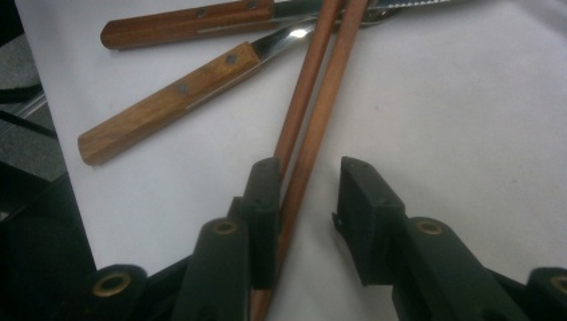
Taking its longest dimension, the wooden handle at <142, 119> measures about 4 in.
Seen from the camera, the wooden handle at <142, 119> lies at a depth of 5 in.
